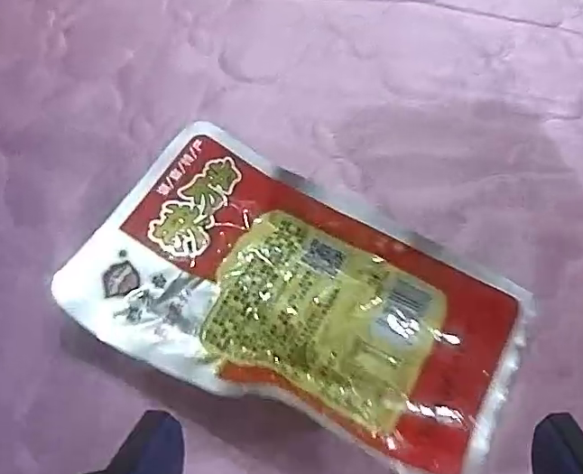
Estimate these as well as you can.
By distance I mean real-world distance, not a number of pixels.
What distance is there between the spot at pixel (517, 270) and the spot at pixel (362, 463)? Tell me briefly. About 0.093 meters.
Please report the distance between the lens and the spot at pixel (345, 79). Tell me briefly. The camera is 0.233 meters from the spot at pixel (345, 79).
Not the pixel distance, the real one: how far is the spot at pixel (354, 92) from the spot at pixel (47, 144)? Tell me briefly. About 0.128 meters.
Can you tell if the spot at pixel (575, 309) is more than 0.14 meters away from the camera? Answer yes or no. Yes.
